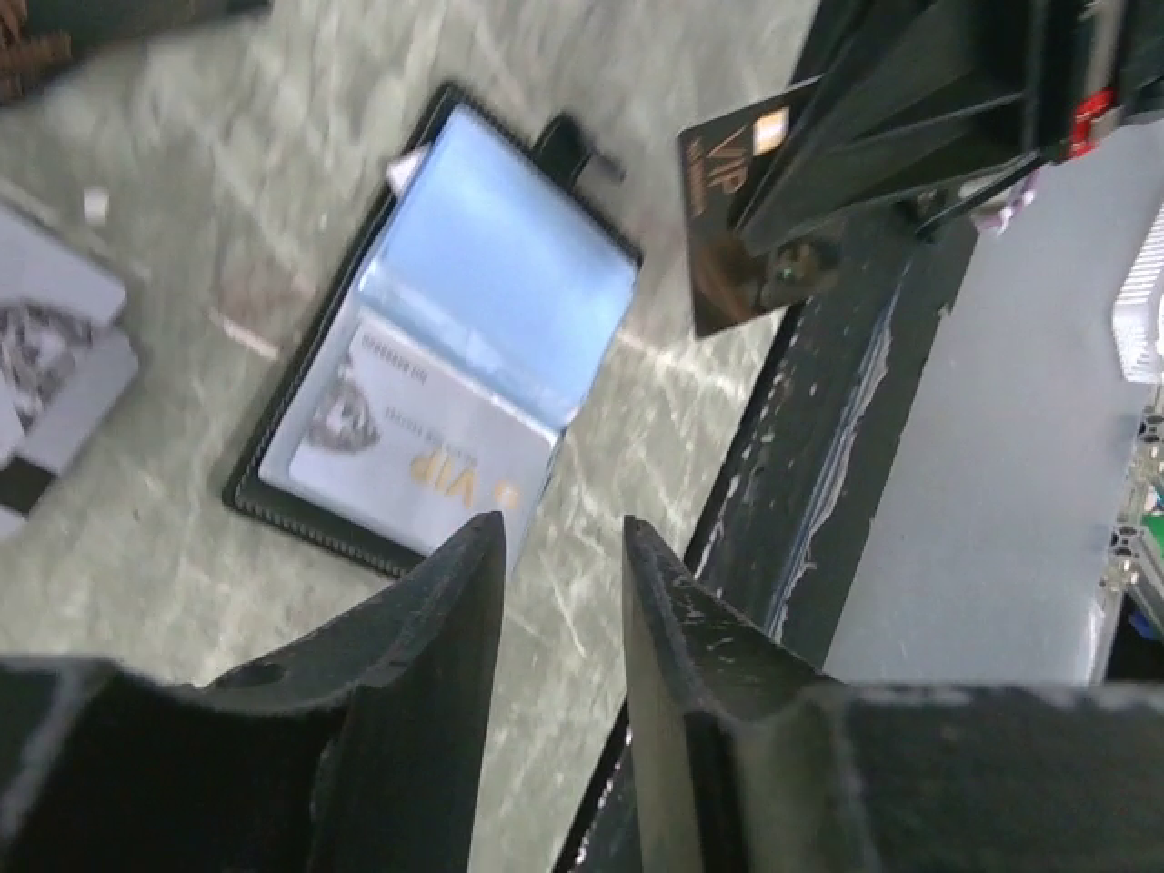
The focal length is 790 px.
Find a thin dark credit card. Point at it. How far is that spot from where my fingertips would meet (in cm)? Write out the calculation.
Where the fingertips would meet: pixel (562, 533), depth ≈ 14.9 cm
Thin dark credit card: pixel (728, 146), depth ≈ 20.8 cm
Forward = object depth - fingertip depth = 20.8 - 14.9 = 5.9 cm
Right of the fingertips ≈ 4.2 cm
Down from the fingertips ≈ -9.6 cm
Straight-line distance = √(forward² + right² + down²) = √(5.9² + 4.2² + (-9.6)²) = 12.0 cm
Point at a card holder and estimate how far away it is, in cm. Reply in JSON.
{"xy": [561, 153], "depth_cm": 29.4}
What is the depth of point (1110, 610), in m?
0.728
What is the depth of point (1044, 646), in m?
0.628
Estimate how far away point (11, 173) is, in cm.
19.3
